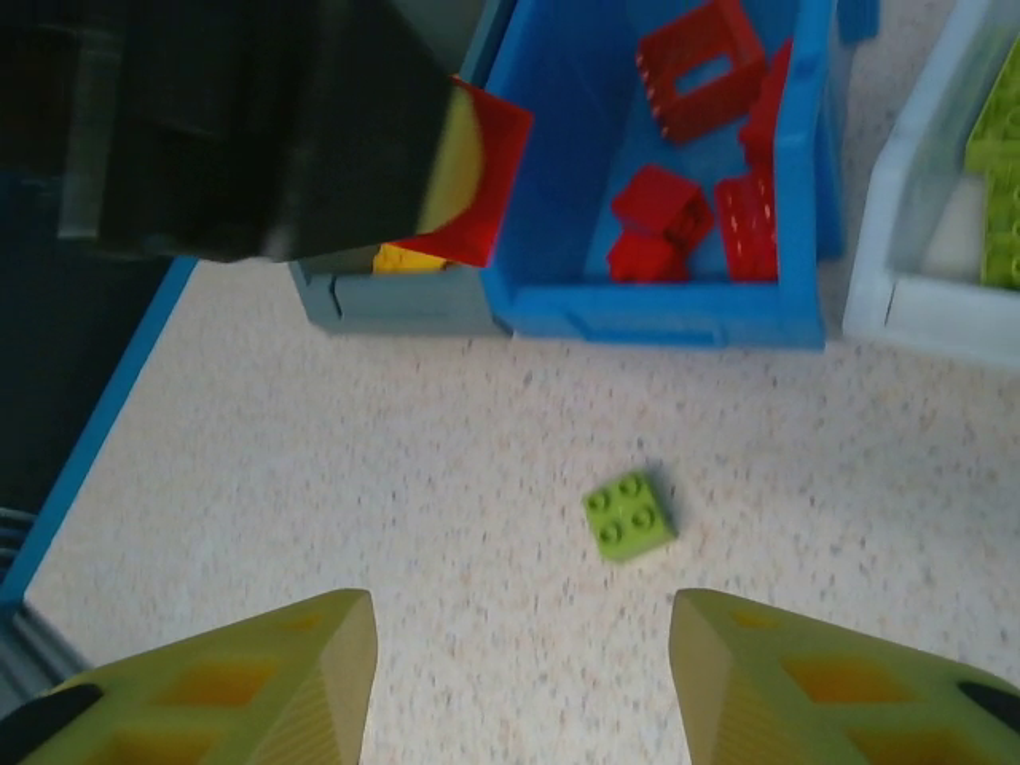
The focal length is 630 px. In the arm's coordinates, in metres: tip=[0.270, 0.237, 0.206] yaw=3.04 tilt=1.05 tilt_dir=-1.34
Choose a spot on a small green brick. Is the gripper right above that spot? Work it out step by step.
Small green brick: at (628, 521)
Where the gripper would land: (767, 684)
Error right in the picture ≈ -0.044 m
Error up in the picture ≈ 0.066 m
Picture right, in the arm's axes = (cos(yaw), sin(yaw)) = (cos(3.04), sin(3.04)) = (-0.995, 0.101)
Picture up, in the arm's axes = (-sin(yaw), cos(yaw)) = (-0.101, -0.995)
Move = error right × picture right + error up × picture up = -0.044 × (-0.995, 0.101) + 0.066 × (-0.101, -0.995) = (0.037, -0.070) m
Goal = tip + move = (0.270, 0.237) + (0.037, -0.070) = (0.307, 0.167) m
Distance to move = √(0.037² + (-0.070)²) = 0.079 m
Lined up (within 0.02 m)? 0.079 ≥ 0.02, so no
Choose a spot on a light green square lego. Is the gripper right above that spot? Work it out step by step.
Light green square lego: at (993, 147)
Where the gripper would land: (767, 684)
Error right in the picture ≈ 0.131 m
Error up in the picture ≈ 0.193 m
Picture right, in the arm's axes = (cos(yaw), sin(yaw)) = (cos(3.04), sin(3.04)) = (-0.995, 0.101)
Picture up, in the arm's axes = (-sin(yaw), cos(yaw)) = (-0.101, -0.995)
Move = error right × picture right + error up × picture up = 0.131 × (-0.995, 0.101) + 0.193 × (-0.101, -0.995) = (-0.150, -0.179) m
Goal = tip + move = (0.270, 0.237) + (-0.150, -0.179) = (0.120, 0.058) m
Distance to move = √((-0.150)² + (-0.179)²) = 0.234 m
Lined up (within 0.02 m)? 0.234 ≥ 0.02, so no
